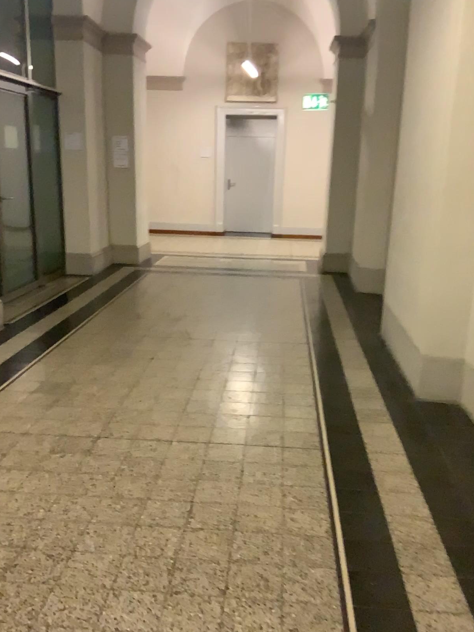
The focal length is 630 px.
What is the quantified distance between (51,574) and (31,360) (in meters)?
2.54

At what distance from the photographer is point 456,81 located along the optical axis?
3593 millimetres

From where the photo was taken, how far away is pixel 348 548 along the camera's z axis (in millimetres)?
2450

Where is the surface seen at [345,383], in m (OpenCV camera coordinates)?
(0.74, 0.46, 4.27)

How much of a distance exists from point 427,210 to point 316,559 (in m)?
2.39

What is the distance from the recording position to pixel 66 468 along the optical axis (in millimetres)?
3014

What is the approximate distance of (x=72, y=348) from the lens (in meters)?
4.87

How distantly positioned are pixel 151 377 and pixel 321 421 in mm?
1270

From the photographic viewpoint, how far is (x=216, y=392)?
4.05m

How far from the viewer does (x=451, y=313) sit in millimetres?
3843

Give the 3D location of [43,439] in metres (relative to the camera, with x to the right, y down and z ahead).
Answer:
(-1.03, 0.66, 3.32)

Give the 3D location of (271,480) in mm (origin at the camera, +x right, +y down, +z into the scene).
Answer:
(166, 778, 2955)

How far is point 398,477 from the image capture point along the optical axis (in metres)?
3.01

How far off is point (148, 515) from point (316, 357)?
2.44 metres

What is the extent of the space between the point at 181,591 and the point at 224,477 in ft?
2.74

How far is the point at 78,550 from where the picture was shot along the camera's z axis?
2381 millimetres

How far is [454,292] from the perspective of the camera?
3808mm
